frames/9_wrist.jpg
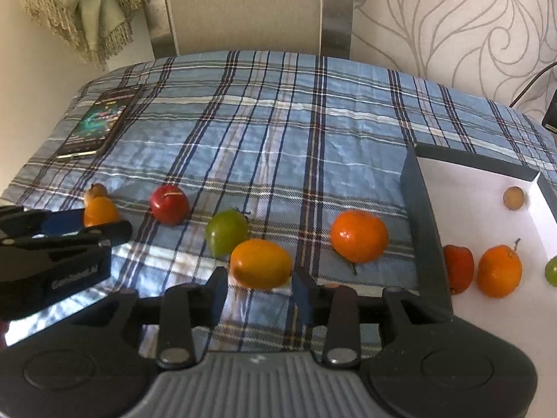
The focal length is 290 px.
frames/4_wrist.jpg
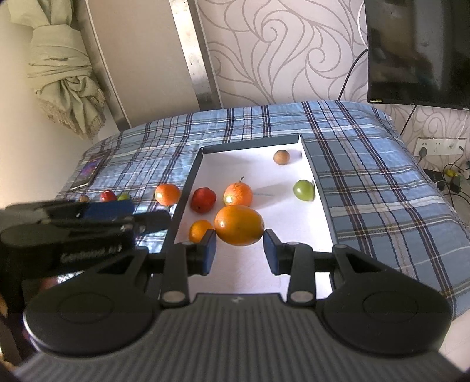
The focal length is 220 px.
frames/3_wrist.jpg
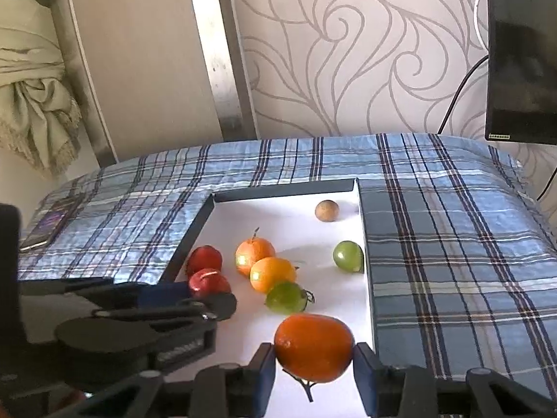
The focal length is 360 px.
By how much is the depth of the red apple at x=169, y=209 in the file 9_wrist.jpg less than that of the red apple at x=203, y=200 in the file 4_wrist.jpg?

0.079 meters

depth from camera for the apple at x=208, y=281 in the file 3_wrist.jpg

about 0.254 meters

